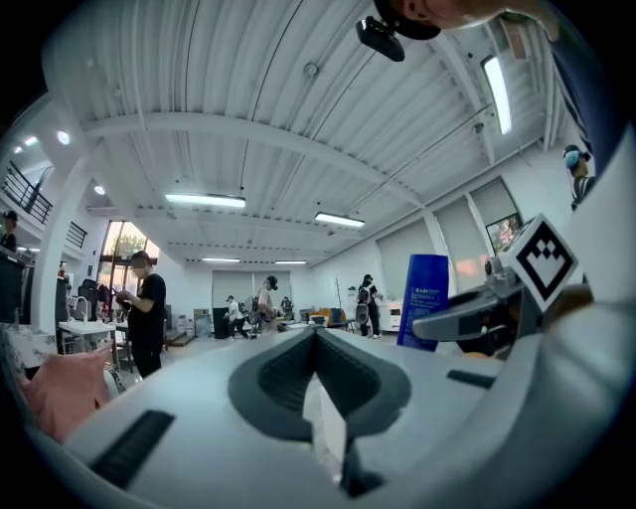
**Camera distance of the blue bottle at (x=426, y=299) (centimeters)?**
around 15.3 centimeters

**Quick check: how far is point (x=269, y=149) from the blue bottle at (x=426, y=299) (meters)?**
around 2.082 meters

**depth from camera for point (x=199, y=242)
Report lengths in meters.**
around 3.616 meters

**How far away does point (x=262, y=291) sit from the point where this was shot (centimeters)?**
around 230.3 centimeters

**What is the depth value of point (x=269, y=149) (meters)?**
around 1.589 meters

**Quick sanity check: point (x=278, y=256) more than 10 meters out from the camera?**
no

